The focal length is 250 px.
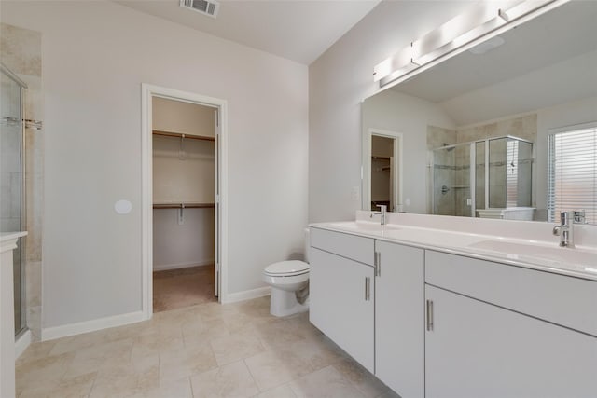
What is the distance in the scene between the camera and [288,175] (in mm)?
2906

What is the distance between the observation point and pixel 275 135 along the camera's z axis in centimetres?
282

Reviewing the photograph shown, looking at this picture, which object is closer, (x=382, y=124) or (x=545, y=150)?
(x=545, y=150)

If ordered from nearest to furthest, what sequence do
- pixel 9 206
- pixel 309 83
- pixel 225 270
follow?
pixel 9 206 → pixel 225 270 → pixel 309 83

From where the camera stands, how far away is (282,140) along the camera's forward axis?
9.38 ft

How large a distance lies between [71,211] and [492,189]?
2.90 meters

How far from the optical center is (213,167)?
12.8ft

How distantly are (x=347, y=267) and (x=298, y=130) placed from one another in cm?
193

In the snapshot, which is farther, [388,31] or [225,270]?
[225,270]

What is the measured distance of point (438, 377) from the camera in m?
1.02

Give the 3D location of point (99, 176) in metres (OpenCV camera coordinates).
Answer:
(-1.61, -0.18, 2.02)

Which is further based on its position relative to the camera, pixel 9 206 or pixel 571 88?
pixel 9 206

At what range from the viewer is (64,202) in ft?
6.29

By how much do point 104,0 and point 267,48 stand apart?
4.59ft

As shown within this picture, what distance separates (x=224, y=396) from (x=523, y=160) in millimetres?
1986

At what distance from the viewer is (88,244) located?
1.99 metres

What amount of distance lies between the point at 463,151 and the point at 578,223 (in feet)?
2.11

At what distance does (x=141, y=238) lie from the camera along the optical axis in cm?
218

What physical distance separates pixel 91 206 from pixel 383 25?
275cm

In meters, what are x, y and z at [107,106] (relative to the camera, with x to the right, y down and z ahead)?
(-1.56, -0.76, 2.05)

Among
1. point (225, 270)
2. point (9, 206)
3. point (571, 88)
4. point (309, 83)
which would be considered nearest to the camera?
point (571, 88)

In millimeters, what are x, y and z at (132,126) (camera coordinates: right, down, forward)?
(-1415, -622, 2135)

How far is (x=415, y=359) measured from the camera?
1.11m
